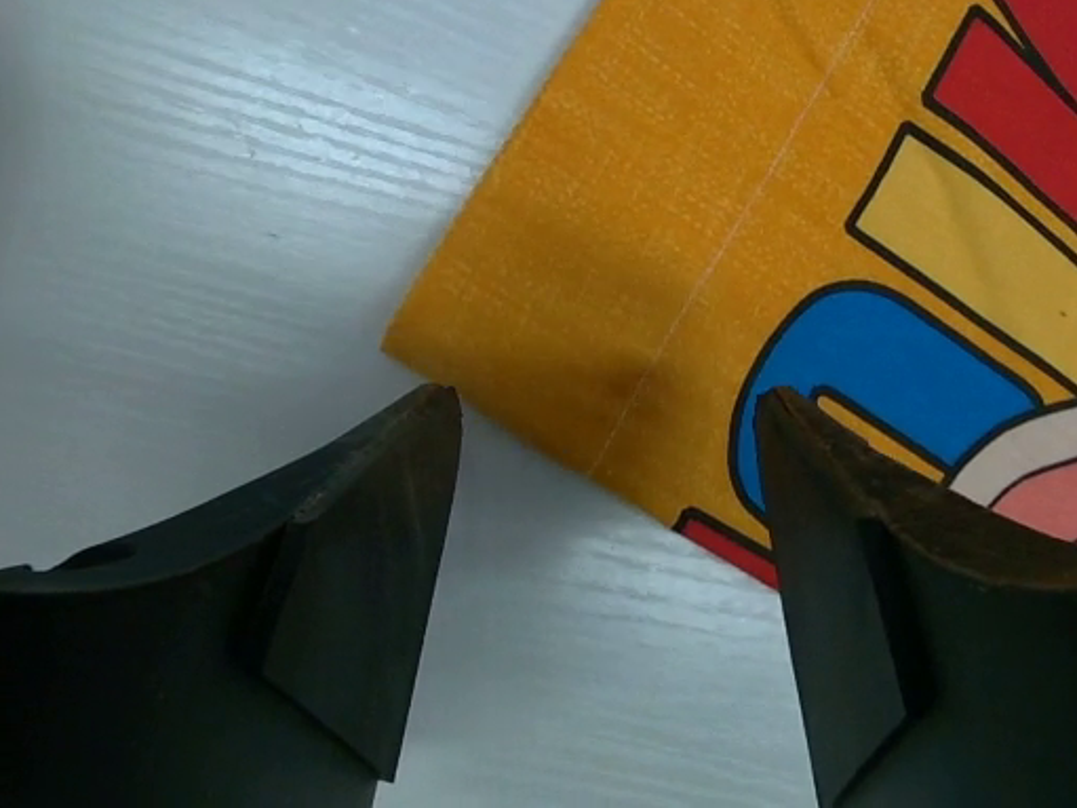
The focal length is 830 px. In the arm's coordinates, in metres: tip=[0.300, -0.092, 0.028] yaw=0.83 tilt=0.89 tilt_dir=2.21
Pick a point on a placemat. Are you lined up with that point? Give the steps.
Placemat: at (799, 112)
Where the gripper would land if lowered vertically: (586, 391)
Error right in the picture ≈ 0.046 m
Error up in the picture ≈ 0.058 m
Picture right, in the arm's axes = (cos(yaw), sin(yaw)) = (cos(0.83), sin(0.83)) = (0.675, 0.738)
Picture up, in the arm's axes = (-sin(yaw), cos(yaw)) = (-0.738, 0.675)
Move = error right · picture right + error up · picture up = 0.046 · (0.675, 0.738) + 0.058 · (-0.738, 0.675) = (-0.012, 0.073) m
New position = tip + move = (0.300, -0.092) + (-0.012, 0.073) = (0.288, -0.019) m
Distance to move = √((-0.012)² + 0.073²) = 0.074 m
Lined up (within 0.02 m)? 0.074 ≥ 0.02, so no
